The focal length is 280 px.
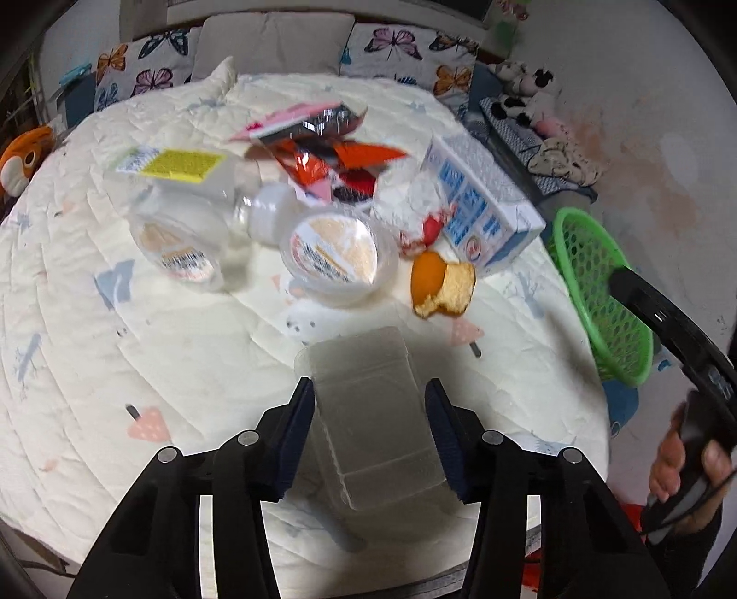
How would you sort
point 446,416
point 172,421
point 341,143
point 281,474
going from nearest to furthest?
point 281,474 → point 446,416 → point 172,421 → point 341,143

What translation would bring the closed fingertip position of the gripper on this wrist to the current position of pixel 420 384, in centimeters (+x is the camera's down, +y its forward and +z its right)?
(0.7, 3.0, 3.1)

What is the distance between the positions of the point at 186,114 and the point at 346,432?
402 mm

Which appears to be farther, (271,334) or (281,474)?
(271,334)

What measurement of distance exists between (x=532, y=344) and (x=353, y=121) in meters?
0.228

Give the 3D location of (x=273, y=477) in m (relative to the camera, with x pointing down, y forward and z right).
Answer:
(0.043, 0.063, -0.025)

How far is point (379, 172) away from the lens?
22.3cm

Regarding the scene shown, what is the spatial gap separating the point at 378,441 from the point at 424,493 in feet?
0.154

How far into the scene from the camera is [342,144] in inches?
7.42

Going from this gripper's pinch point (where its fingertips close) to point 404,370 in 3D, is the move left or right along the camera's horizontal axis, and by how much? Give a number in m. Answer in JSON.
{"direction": "right", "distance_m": 0.021}

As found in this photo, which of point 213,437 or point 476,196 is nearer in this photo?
point 213,437

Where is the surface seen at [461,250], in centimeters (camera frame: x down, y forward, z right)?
(-4.9, 21.2, 7.4)

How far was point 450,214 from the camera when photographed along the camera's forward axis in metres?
0.171

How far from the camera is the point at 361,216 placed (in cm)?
17.7

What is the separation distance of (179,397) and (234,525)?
11.6 cm

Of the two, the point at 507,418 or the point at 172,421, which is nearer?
the point at 172,421

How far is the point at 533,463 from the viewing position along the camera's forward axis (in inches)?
2.53

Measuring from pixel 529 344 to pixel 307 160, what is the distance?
0.722 feet

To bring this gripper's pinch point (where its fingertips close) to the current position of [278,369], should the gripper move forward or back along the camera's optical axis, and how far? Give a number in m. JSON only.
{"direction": "forward", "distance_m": 0.020}

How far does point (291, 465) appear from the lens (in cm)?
7.7

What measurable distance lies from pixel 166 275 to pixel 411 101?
456mm

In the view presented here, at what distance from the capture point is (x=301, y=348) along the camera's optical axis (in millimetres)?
159

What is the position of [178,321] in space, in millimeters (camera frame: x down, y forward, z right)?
(5, 149, -118)

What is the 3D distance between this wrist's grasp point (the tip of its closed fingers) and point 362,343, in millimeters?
34

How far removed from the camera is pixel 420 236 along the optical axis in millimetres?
166

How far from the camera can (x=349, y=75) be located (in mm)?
777

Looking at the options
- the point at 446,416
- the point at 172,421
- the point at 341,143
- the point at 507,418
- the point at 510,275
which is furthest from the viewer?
the point at 510,275
